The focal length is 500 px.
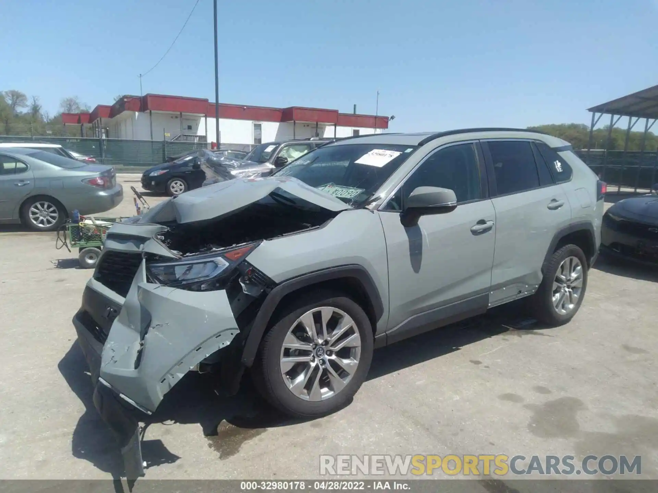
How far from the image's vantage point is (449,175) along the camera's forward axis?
13.1ft

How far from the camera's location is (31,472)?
2764mm

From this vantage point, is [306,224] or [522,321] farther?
[522,321]

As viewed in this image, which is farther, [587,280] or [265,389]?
[587,280]

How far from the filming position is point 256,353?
297 centimetres

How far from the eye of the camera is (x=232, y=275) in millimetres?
2881

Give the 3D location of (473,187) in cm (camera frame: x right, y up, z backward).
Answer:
(118, 49, -411)

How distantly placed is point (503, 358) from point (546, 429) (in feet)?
3.42

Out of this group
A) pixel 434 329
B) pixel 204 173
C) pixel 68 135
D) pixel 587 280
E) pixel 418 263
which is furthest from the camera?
pixel 68 135

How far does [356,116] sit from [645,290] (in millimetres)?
40260

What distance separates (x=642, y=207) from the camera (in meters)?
7.12

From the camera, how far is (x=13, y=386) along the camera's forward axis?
3.67 metres

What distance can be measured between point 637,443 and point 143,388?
2.95 meters

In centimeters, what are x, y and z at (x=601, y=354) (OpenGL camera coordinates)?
(238, -94, -439)

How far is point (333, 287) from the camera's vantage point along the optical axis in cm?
328

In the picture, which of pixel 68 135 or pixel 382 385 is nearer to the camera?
pixel 382 385

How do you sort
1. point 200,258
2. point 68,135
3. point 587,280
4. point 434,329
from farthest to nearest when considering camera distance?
point 68,135 > point 587,280 > point 434,329 > point 200,258

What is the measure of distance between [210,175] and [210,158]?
167 centimetres

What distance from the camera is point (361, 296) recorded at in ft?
11.2

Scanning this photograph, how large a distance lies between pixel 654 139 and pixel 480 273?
1282 inches

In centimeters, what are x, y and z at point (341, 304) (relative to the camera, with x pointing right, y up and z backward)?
(8, -37, -323)

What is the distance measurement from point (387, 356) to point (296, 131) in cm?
4129

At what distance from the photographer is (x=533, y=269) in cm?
450
